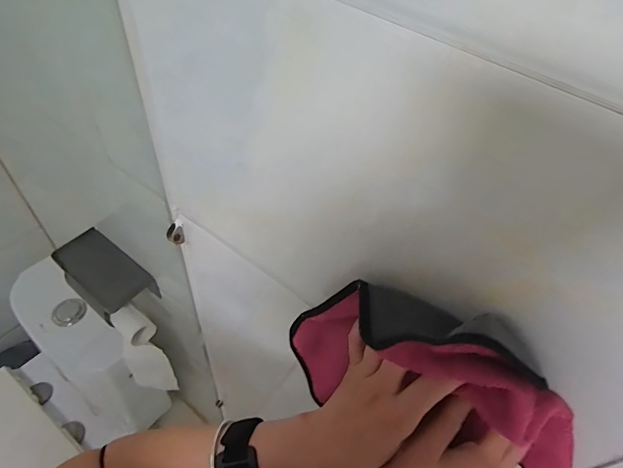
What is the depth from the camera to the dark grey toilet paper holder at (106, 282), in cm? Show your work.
Opposite edges: (90, 228), (159, 297)
True size parallel to the image plane ~ 17.8 cm
Apparent size = sqrt((159 - 90)**2 + (297 - 228)**2) = 98 px
Focal length ~ 410 px
Distance from the camera = focal length * true size / apparent size = 410 * 17.8 / 98 = 74.5 cm
